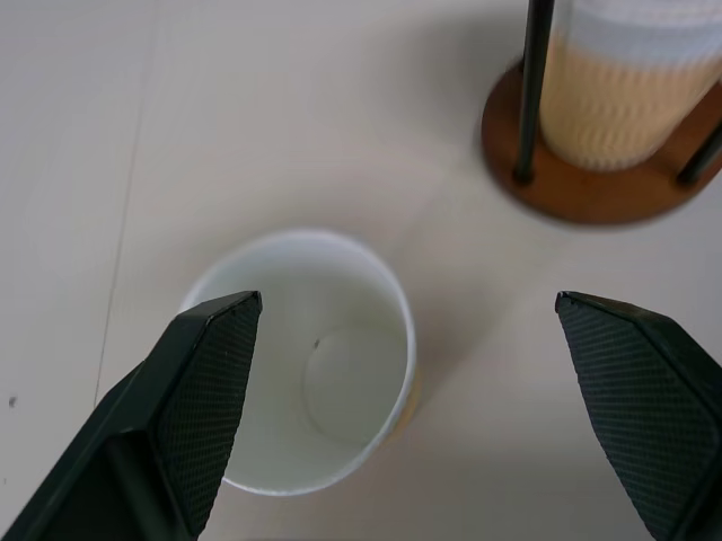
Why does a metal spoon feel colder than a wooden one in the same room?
Metal conducts heat away from your hand faster than wood does.
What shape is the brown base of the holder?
Round and flat, like a disc
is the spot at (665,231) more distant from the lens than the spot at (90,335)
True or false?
False.
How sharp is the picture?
Somewhat soft and blurry
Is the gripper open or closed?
The gripper is open, with a wide gap between its two fingers.
